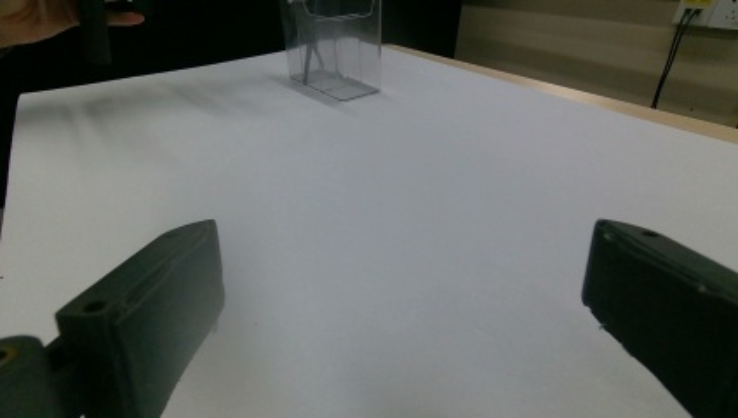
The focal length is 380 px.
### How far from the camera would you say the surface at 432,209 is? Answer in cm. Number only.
24.9

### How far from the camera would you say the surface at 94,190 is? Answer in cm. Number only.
28.4

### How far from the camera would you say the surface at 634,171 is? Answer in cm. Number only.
28.1

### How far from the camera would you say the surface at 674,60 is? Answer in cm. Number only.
119.1

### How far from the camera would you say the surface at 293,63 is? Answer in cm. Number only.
46.9

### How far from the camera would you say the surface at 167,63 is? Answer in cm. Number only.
80.1

